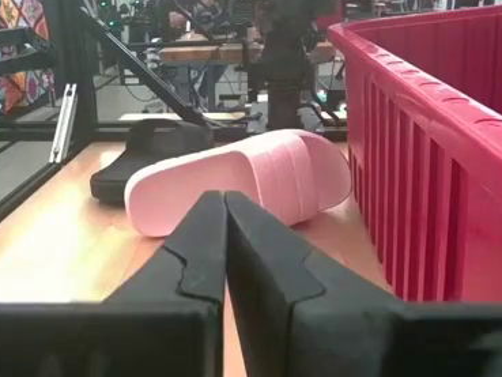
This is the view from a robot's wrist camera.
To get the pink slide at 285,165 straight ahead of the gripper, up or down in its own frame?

Down.

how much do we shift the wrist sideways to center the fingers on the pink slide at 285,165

Right 90 millimeters.

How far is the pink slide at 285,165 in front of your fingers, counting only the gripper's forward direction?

Around 323 millimeters.

